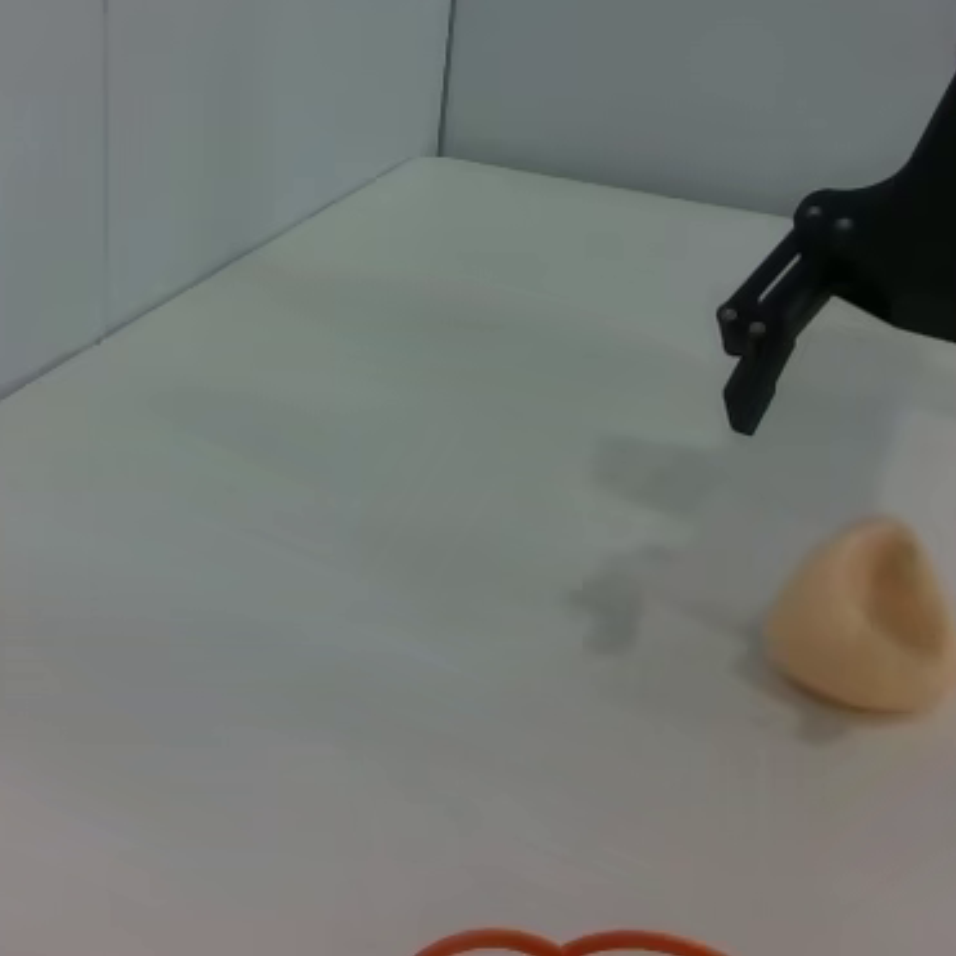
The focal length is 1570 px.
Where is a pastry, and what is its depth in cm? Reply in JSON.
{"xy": [869, 619], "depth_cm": 46.8}
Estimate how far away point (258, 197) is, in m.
0.79
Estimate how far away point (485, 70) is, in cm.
95.1
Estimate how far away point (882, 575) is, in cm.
47.4
